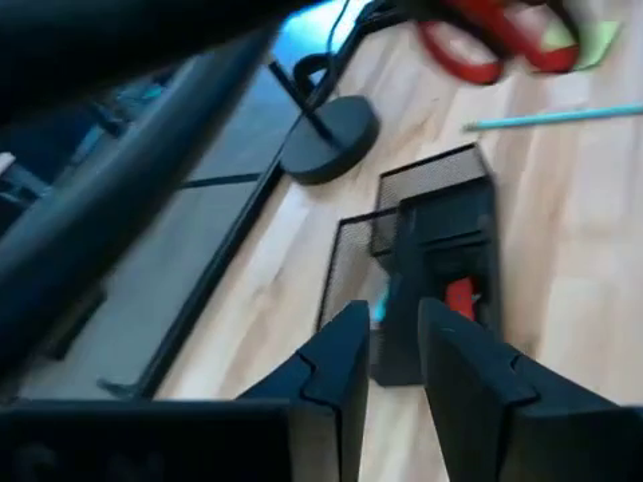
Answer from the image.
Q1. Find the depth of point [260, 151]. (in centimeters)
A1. 272 centimeters

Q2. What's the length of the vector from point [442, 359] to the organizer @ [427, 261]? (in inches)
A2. 12 inches

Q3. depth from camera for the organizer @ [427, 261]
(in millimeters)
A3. 366 millimeters

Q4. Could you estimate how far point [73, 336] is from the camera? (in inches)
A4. 110 inches

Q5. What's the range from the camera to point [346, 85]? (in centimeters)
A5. 73 centimeters

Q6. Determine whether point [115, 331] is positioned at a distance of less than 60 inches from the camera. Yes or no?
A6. no

